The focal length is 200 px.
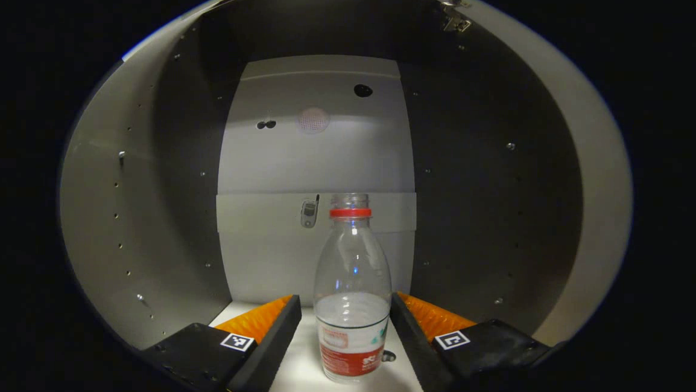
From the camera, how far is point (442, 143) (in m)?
0.237

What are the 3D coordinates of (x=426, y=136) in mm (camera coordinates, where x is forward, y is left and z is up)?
(282, -127, 111)

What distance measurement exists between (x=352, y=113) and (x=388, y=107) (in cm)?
7.9

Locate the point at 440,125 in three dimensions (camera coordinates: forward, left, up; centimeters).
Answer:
(23.7, -13.2, 11.6)

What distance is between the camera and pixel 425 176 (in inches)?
11.54

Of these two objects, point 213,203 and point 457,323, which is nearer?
point 457,323

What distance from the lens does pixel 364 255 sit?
0.121m

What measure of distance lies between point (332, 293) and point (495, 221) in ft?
0.529

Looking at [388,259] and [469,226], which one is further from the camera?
[388,259]

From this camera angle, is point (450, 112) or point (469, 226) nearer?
point (469, 226)

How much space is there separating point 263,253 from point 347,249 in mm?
230

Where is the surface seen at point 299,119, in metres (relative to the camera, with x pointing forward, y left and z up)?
(0.319, 0.087, 0.159)

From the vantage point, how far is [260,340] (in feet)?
0.224

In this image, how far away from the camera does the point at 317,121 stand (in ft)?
1.059

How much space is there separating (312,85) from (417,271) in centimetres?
45.1

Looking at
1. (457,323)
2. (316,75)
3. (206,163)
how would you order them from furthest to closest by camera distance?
(316,75) → (206,163) → (457,323)

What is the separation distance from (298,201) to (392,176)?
0.169 metres

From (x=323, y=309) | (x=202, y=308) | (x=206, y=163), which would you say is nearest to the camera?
(x=323, y=309)

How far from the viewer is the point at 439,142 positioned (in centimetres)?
24.4

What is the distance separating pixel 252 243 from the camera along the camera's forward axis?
0.287m

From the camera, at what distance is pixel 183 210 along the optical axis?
0.189 metres

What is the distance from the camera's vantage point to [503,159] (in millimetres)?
130

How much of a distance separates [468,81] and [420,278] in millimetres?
338
